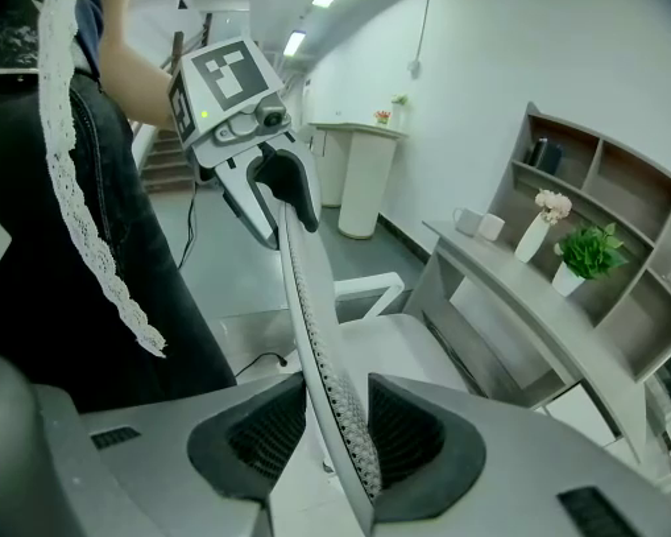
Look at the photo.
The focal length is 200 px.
Which one is farther, camera-wise: pixel column 385, row 114 or pixel column 347, row 153?

pixel column 347, row 153

Which is nearer to us in this shot, pixel column 330, row 198 or pixel column 491, row 296?

pixel column 491, row 296

How far is pixel column 409, row 133 from where the picture was taken in m?

1.28 m

Distance of pixel column 427, row 243 from the lens in m?

1.28 m

